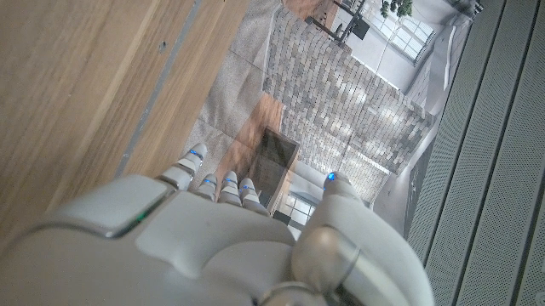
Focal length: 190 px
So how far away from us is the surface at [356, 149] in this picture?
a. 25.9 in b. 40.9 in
a
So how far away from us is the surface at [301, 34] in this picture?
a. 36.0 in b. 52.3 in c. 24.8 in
c
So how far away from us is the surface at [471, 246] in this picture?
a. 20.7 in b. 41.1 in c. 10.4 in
b
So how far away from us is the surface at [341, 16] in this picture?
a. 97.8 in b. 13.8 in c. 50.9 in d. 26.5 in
d
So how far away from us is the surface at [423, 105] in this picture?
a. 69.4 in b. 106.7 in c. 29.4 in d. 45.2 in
c
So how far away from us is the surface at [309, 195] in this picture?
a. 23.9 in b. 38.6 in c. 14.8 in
a
